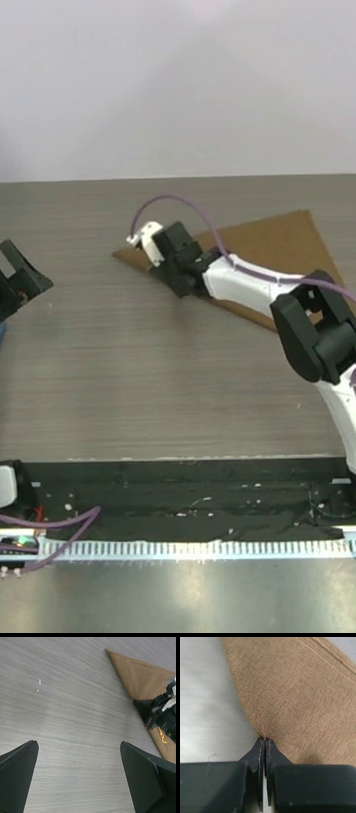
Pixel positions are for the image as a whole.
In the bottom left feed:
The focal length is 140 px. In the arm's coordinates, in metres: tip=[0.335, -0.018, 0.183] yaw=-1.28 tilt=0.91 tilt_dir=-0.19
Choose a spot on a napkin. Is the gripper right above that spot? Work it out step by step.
Napkin: at (140, 673)
Spot straight below the gripper: (36, 727)
Offset right in the picture ≈ 0.313 m
Offset up in the picture ≈ 0.146 m
Picture right, in the arm's axes = (cos(yaw), sin(yaw)) = (cos(-1.28), sin(-1.28)) = (0.287, -0.958)
Picture up, in the arm's axes = (-sin(yaw), cos(yaw)) = (0.958, 0.287)
Move = offset right × picture right + offset up × picture up = 0.313 × (0.287, -0.958) + 0.146 × (0.958, 0.287) = (0.230, -0.258) m
Target = tip + move = (0.335, -0.018) + (0.230, -0.258) = (0.565, -0.276) m
Length of the move = √(0.230² + (-0.258)²) = 0.346 m
Lined up (within 0.02 m)? 0.346 ≥ 0.02, so no
